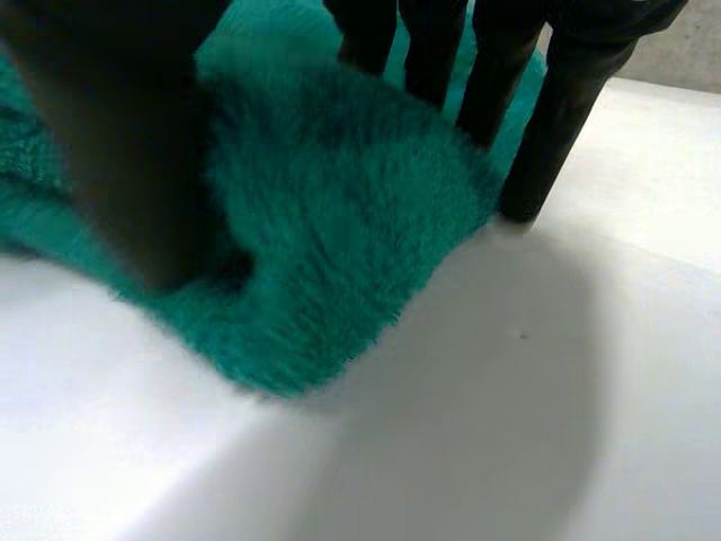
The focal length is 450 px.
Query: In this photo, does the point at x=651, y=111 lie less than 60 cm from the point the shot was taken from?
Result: Yep.
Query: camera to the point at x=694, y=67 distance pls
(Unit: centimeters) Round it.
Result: 54 cm.
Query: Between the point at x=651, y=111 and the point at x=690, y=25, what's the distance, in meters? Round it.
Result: 0.28 m.
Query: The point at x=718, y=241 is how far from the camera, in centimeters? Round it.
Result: 20 cm.
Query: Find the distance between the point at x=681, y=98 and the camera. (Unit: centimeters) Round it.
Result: 47 cm.
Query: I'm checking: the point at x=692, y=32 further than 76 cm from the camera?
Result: Nope.
